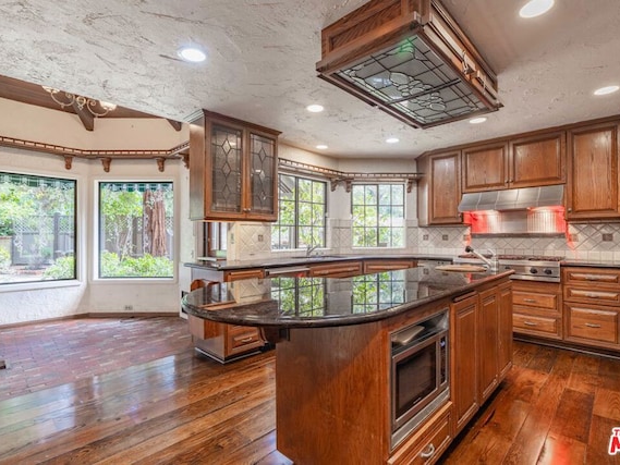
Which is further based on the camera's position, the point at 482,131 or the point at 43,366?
the point at 482,131

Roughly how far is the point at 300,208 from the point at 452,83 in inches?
127

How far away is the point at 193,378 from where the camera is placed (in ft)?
9.20

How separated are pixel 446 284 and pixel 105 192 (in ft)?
17.1

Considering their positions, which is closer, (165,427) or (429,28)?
(429,28)

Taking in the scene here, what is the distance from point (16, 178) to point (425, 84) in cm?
540

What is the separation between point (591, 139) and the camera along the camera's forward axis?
3519 millimetres

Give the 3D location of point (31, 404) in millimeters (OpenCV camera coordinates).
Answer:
(-1964, 1213, 2379)

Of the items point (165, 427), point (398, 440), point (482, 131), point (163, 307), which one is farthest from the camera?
point (163, 307)

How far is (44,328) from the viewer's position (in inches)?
174

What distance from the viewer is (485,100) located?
2.14 metres

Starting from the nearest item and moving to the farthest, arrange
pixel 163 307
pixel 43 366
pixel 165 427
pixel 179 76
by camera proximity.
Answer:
1. pixel 165 427
2. pixel 179 76
3. pixel 43 366
4. pixel 163 307

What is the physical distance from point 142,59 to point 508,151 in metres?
3.99

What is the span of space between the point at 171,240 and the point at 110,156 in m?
1.51

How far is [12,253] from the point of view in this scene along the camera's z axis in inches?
181

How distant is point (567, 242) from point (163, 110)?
15.4 feet

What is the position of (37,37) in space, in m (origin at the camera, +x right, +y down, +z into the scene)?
(-1.66, -1.19, 2.07)

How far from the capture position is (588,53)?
2256 mm

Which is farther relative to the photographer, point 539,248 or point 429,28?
point 539,248

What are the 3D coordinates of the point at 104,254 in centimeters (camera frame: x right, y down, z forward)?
(-317, 34, 519)

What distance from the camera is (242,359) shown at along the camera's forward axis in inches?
127

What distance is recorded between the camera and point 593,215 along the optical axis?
350 centimetres

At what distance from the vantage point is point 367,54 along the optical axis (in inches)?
66.0
